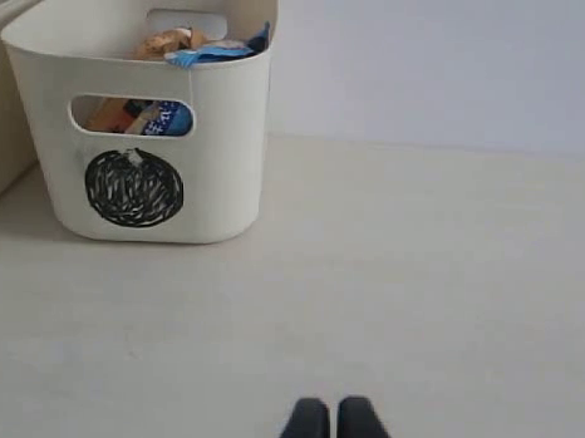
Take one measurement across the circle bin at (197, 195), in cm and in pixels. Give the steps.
Real size ≈ 15.7 cm
Edge pixels: (29, 121), (265, 121)
Size in pixels = 265 - 29 = 236 px
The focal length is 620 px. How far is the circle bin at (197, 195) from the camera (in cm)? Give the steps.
Distance from the camera = focal length × real size / size in pixels = 620 × 15.7 / 236 = 41.2 cm
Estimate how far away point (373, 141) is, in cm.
66.2
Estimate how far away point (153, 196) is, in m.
0.44
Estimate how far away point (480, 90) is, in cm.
62.6
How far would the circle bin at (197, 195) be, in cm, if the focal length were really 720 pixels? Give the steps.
Distance from the camera = focal length × real size / size in pixels = 720 × 15.7 / 236 = 47.9 cm
